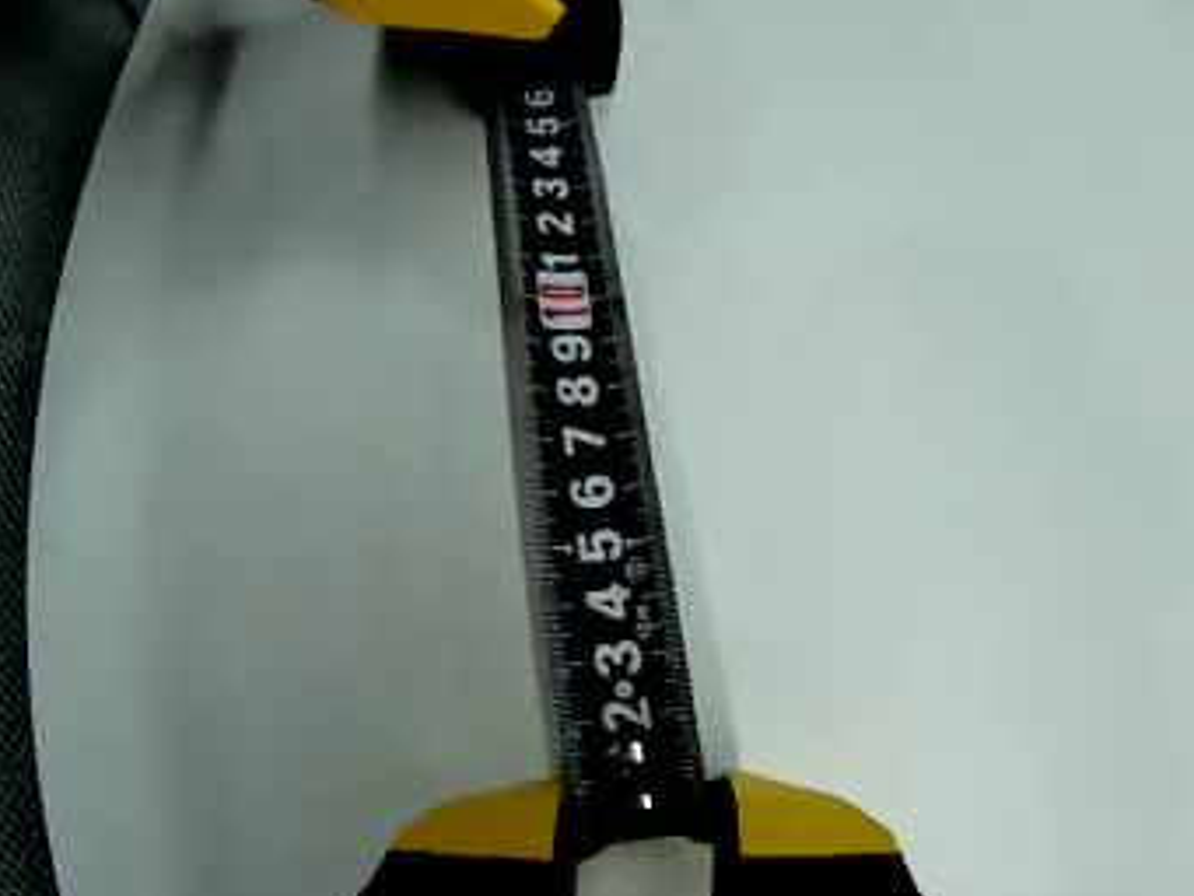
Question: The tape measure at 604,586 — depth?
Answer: 11.9 cm.

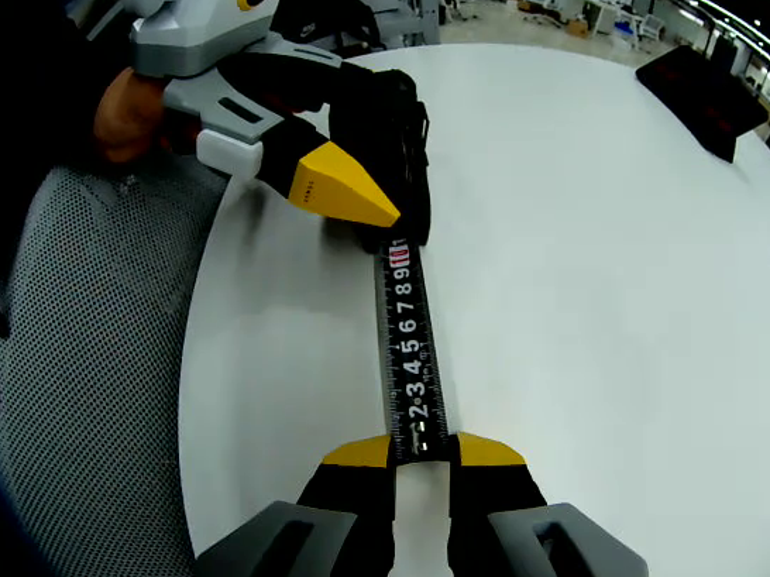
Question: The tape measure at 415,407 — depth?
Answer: 11.1 cm.

